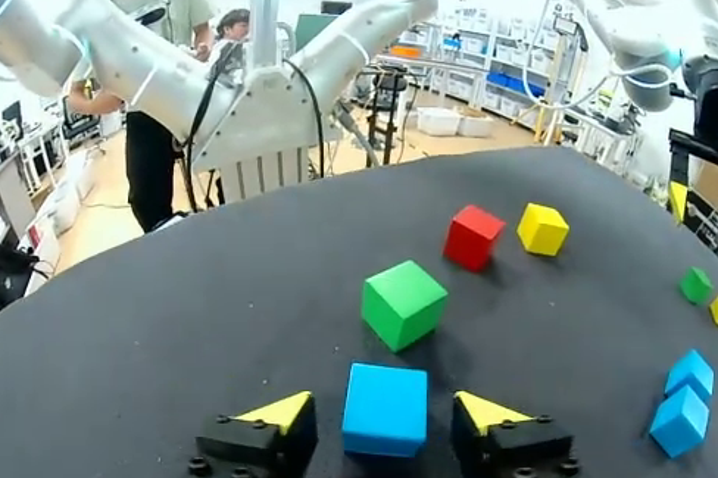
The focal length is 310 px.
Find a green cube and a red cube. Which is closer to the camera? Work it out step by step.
Green cube: at (403, 302), depth ≈ 14.4 cm
Red cube: at (475, 230), depth ≈ 19.7 cm
Depths: 14.4 < 19.7
Closer to the camera: green cube
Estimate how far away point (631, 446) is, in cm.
12.1
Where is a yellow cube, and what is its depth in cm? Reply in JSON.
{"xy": [543, 230], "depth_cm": 22.7}
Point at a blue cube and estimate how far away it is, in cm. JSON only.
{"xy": [387, 397], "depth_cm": 10.8}
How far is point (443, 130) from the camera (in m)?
2.78
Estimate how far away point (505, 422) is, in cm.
7.8
